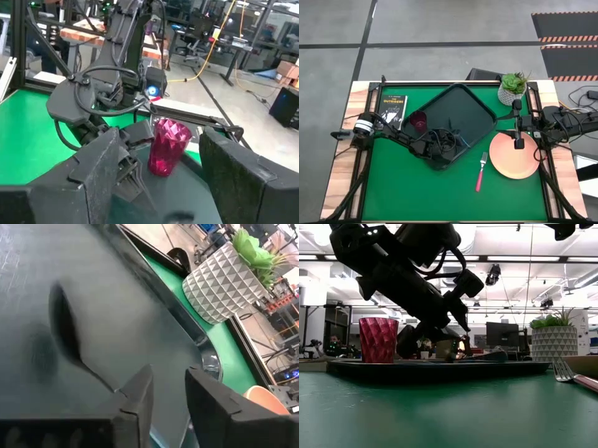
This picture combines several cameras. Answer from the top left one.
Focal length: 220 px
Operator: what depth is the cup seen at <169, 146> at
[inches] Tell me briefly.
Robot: The z-distance from the camera to the cup seen at <169, 146> is 18.3 in.
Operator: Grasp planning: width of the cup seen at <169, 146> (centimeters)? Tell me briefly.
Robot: A grasp on the cup seen at <169, 146> requires a jaw opening of about 7.1 cm.
